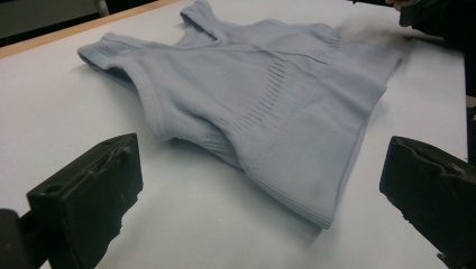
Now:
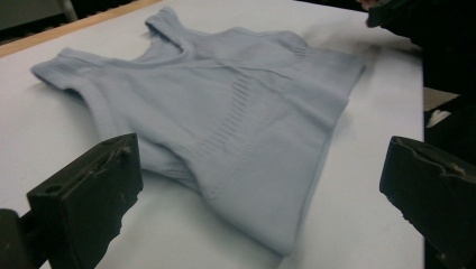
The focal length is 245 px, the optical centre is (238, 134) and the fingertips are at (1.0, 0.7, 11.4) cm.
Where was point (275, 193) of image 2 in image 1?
[312, 170]
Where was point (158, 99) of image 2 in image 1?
[197, 77]
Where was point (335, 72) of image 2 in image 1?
[370, 62]
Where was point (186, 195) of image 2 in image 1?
[222, 168]
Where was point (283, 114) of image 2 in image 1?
[319, 98]
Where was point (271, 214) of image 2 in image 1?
[308, 188]
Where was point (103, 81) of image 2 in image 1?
[146, 59]
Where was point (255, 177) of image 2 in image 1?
[292, 153]
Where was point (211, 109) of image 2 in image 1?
[248, 88]
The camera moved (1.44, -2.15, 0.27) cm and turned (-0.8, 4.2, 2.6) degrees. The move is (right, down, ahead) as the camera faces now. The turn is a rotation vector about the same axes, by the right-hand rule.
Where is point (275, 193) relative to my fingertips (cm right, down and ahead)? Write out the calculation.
Match in image 1: (312, 170)
Lens distortion: small
Corrected for the turn = (312, 170) rotated by (0.8, -4.2, -2.6) degrees = (294, 163)
Shift in y = 163 - 193 = -30 px
Pixels from centre = 163 - 134 = 29 px
Depth = (focal length · move down - pixels from centre · move ahead) / shift = (245 · (-2.15) - 29 · 0.27) / (-30) = (-526.75 - 7.83) / (-30) = -534.58 / (-30) = 17.8 cm
Right of the camera = (x - centre x) · depth / focal length = (275 - 238) · 17.8 / 245 = 2.7 cm
Down from the camera = (y - centre y) · depth / focal length = (193 - 134) · 17.8 / 245 = 4.3 cm
Offset = (right, down, depth) - fingertips = (2.7, 4.3, 17.8) - (1.0, 0.7, 11.4) = (1.7, 3.6, 6.4) cm
Would closing now pinch that exact spot? no
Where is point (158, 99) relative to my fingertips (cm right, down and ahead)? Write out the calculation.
Match in image 1: (197, 77)
Lens distortion: small
Corrected for the turn = (197, 77) rotated by (0.8, -4.2, -2.6) degrees = (175, 75)
Shift in y = 75 - 99 = -24 px
Pixels from centre = 75 - 134 = -59 px
Depth = (focal length · move down - pixels from centre · move ahead) / shift = (245 · (-2.15) - (-59) · 0.27) / (-24) = (-526.75 - (-15.93)) / (-24) = -510.82 / (-24) = 21.3 cm
Right of the camera = (x - centre x) · depth / focal length = (158 - 238) · 21.3 / 245 = -7.0 cm
Down from the camera = (y - centre y) · depth / focal length = (99 - 134) · 21.3 / 245 = -3.0 cm
Offset = (right, down, depth) - fingertips = (-7.0, -3.0, 21.3) - (1.0, 0.7, 11.4) = (-8.0, -3.7, 9.9) cm
Would closing now pinch that exact spot? no
